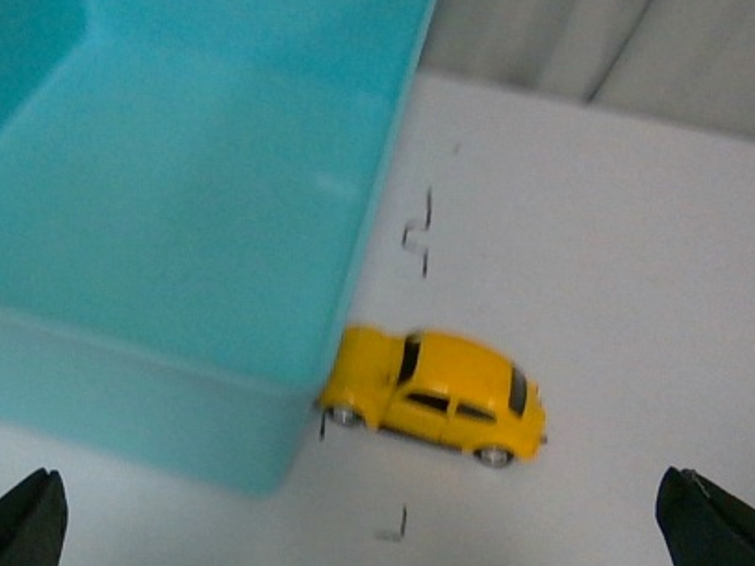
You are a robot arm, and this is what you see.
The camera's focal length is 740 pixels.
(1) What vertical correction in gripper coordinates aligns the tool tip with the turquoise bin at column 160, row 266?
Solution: Down 11.4 centimeters
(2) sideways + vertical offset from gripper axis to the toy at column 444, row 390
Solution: Right 5.8 centimeters / down 11.2 centimeters
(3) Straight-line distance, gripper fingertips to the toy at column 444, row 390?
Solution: Approximately 21.6 centimeters
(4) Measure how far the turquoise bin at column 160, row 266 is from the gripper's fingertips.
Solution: Approximately 32.9 centimeters
